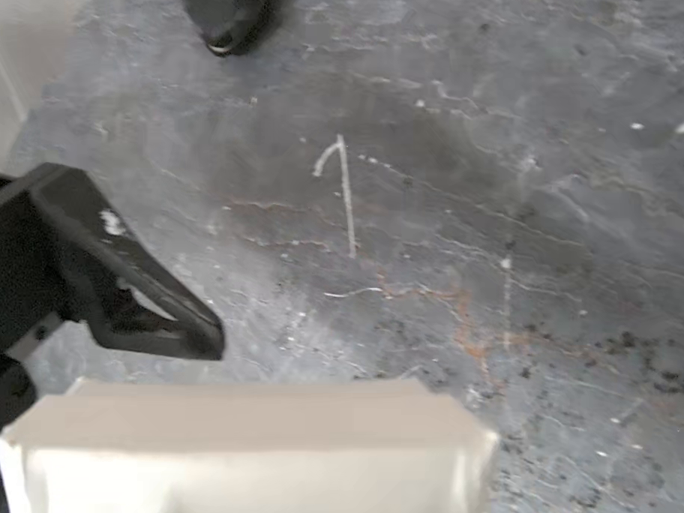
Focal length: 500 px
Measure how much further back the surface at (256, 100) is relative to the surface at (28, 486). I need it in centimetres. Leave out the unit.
27.9
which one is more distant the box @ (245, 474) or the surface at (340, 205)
surface at (340, 205)
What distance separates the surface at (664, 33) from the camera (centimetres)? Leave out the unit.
24.3
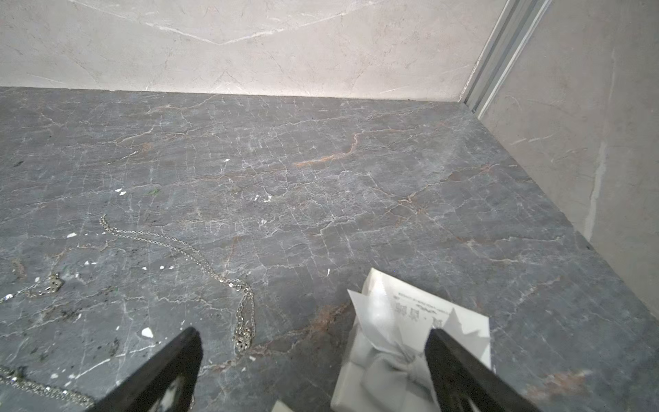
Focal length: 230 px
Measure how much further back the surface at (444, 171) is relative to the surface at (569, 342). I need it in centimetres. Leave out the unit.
11.3
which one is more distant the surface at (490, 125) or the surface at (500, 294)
surface at (490, 125)
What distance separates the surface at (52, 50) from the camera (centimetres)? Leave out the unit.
34.8
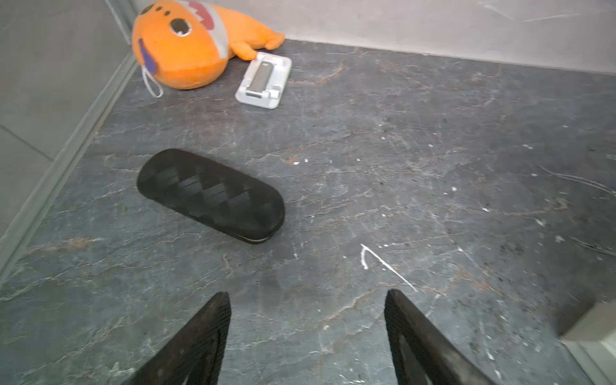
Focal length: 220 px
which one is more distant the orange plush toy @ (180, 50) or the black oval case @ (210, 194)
orange plush toy
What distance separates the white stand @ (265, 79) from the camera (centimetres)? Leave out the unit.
32.3
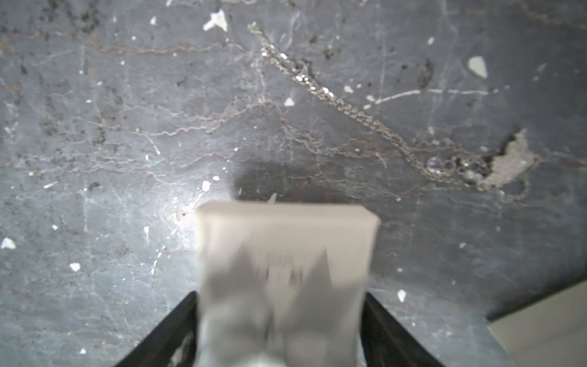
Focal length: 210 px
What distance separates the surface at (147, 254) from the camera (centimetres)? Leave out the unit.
12.7
